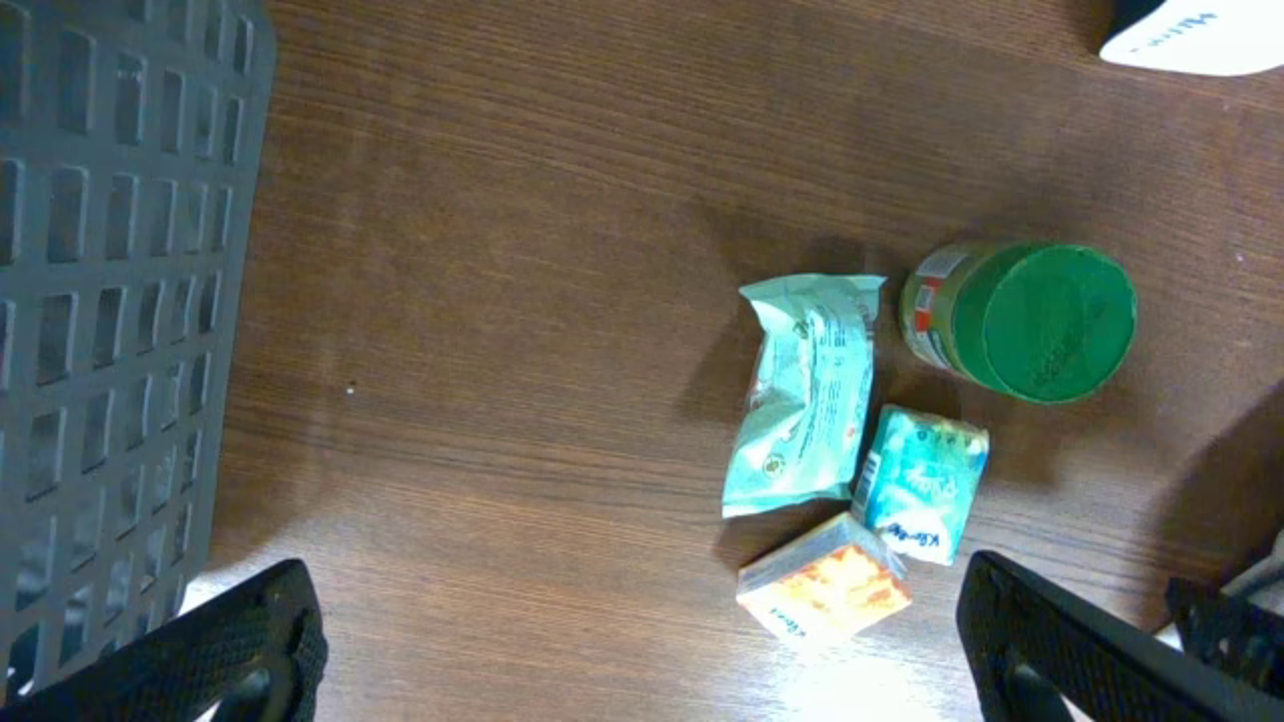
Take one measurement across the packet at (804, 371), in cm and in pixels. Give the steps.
Real size: about 11.1 cm
Edge pixels: (793, 502), (813, 276)
Size in the image = sqrt((813 - 793)^2 + (502 - 276)^2) = 227 px
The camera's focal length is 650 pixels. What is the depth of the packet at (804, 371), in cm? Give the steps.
Depth = focal length * real size / size in the image = 650 * 11.1 / 227 = 31.8 cm
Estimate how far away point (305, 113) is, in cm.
31.7
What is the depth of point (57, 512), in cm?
21.6
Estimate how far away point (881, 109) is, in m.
0.330
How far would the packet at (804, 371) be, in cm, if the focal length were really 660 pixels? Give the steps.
Depth = focal length * real size / size in the image = 660 * 11.1 / 227 = 32.3 cm
